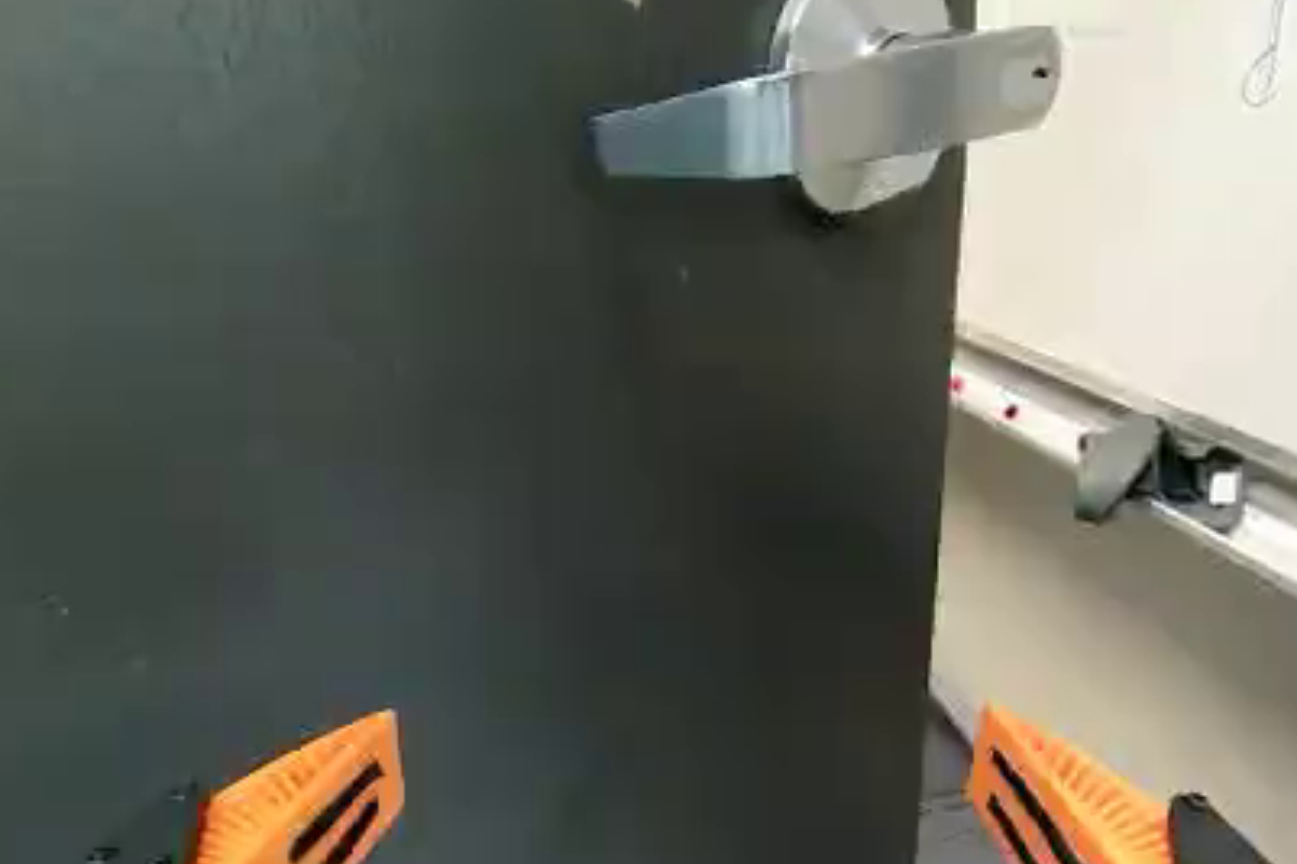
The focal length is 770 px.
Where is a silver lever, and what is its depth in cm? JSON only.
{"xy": [871, 88], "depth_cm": 19.9}
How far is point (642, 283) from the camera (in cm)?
25.7
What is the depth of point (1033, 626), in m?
1.080
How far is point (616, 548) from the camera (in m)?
0.287
